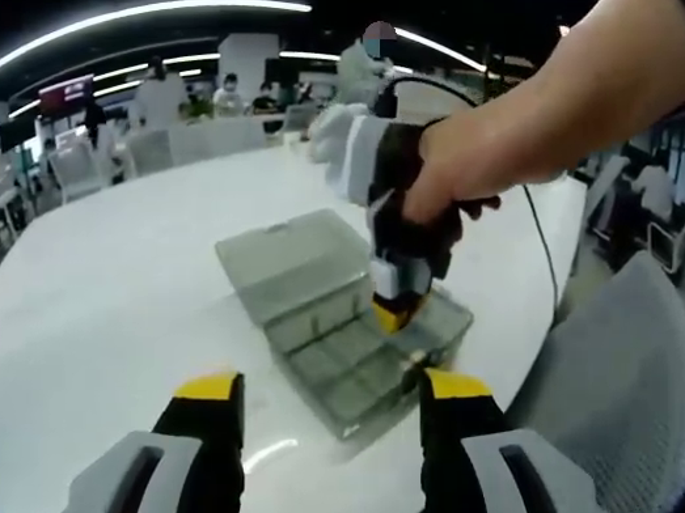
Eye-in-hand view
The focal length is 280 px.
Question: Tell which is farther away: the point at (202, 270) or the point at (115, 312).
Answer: point at (202, 270)

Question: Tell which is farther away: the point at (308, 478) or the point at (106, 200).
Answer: point at (106, 200)

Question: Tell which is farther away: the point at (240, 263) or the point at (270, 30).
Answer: point at (270, 30)

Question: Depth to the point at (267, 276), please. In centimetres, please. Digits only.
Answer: 28.8

